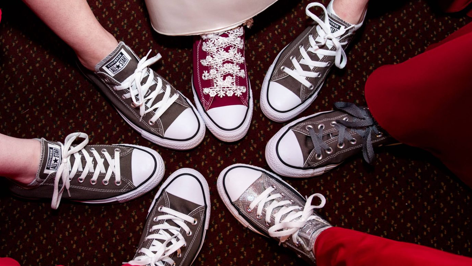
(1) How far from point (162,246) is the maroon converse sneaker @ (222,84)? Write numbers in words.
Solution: Twenty-seven centimetres.
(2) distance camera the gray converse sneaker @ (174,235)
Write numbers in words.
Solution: Eighty-one centimetres.
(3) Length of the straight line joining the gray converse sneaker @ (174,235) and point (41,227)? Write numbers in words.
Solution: Twenty-two centimetres.
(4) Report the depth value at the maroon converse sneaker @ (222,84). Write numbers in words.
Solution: Eighty-two centimetres.
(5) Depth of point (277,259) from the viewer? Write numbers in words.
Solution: Eighty-three centimetres.
